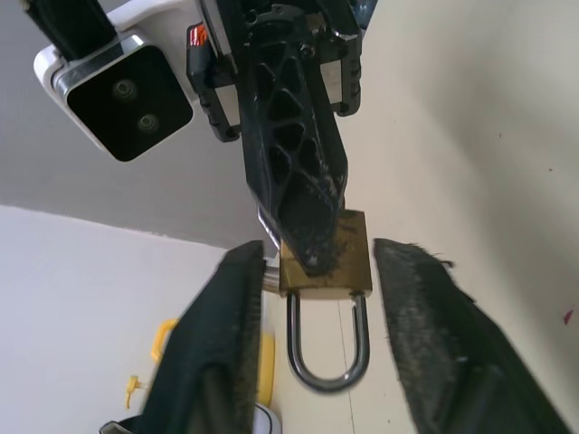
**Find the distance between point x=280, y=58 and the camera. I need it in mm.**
104 mm

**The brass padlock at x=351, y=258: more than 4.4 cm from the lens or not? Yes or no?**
yes

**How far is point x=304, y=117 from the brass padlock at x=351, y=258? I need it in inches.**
1.7 in

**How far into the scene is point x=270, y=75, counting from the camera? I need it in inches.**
4.0 in

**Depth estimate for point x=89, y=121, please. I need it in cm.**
14.3 cm

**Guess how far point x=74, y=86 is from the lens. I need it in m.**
0.132 m

